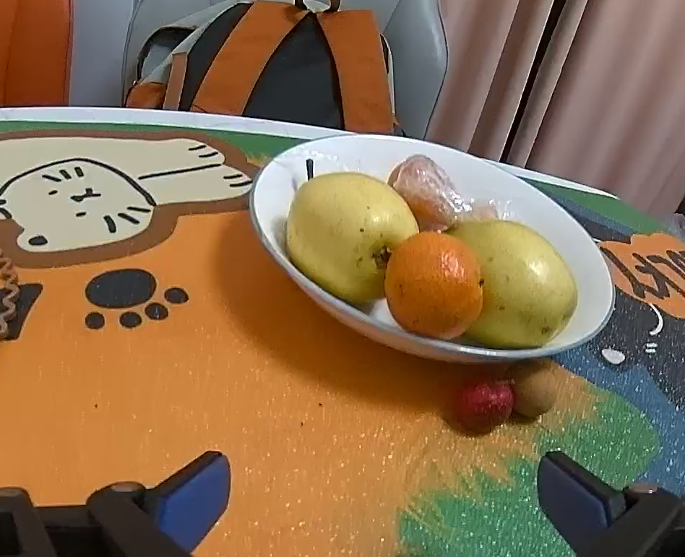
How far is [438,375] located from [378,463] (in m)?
0.061

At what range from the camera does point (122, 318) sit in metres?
0.239

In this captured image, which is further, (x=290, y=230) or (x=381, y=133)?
(x=381, y=133)

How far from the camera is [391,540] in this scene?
177mm

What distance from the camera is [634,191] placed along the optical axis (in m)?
1.736

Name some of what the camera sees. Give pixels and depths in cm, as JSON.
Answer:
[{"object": "white oval ceramic plate", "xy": [597, 282], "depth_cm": 27.6}, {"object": "round orange", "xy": [432, 284], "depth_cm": 20.0}, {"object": "small round tan fruit", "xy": [534, 388], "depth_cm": 22.4}, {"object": "orange-and-black backpack", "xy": [284, 59], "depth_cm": 64.8}, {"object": "small red fruit", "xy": [483, 403], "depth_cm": 21.5}]

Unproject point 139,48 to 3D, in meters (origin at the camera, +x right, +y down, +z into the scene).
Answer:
(-0.291, -0.332, 0.679)

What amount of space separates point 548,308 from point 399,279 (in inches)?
2.69

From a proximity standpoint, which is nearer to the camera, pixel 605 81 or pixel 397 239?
pixel 397 239

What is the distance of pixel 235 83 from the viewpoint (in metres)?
0.622

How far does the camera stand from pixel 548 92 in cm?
146.0

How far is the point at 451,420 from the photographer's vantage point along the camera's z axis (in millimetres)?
228

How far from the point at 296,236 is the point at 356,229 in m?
0.031

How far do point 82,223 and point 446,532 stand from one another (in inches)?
10.08

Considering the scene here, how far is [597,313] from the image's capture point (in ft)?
0.815

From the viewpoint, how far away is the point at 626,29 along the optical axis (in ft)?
4.370

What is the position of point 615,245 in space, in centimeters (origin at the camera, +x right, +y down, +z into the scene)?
(22.1, -3.0, 39.9)

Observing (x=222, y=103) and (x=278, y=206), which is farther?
(x=222, y=103)
